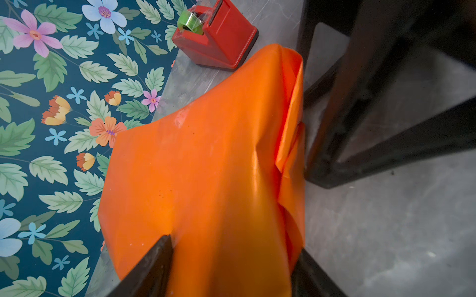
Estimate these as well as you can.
Report fingertip-to-red tape dispenser at x=216, y=38 range. No need to be exact. Write numbers in words. -> Two hundred twenty millimetres.
